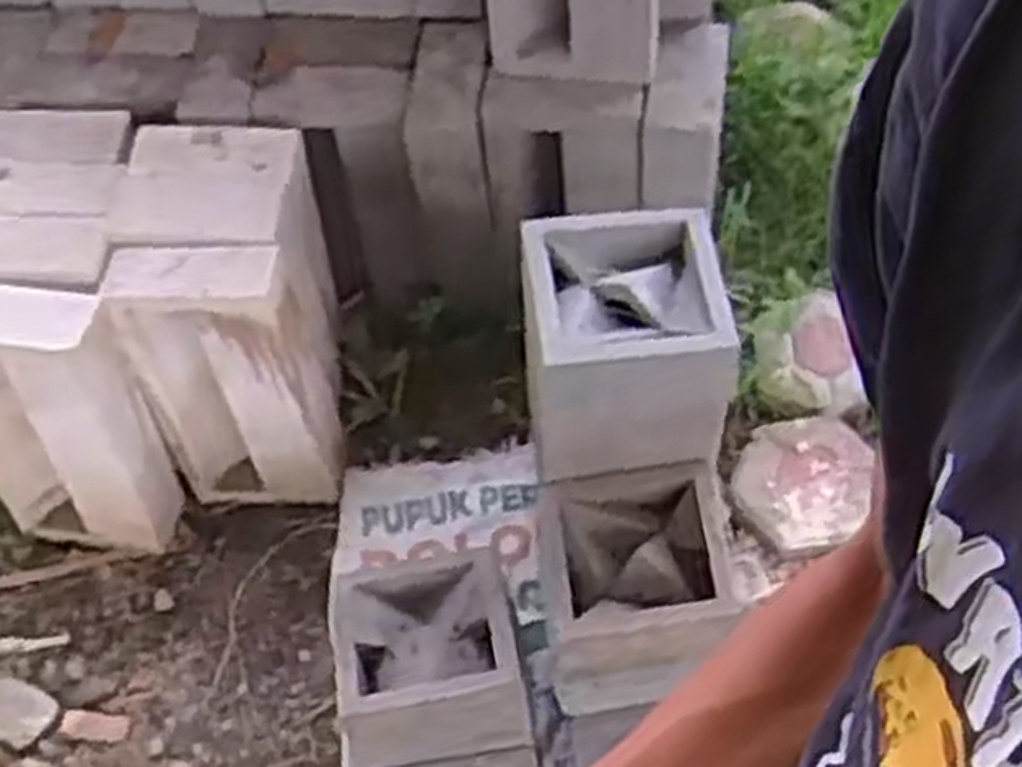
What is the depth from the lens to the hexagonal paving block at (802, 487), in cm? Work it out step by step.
Edge pixels: (729, 486), (871, 486)
Real size parallel to the image plane ≈ 19.0 cm
Size in pixels = 871 − 729 = 142 px
Focal length ≈ 1300 px
Depth = focal length × real size / size in pixels = 1300 × 19.0 / 142 = 173.9 cm
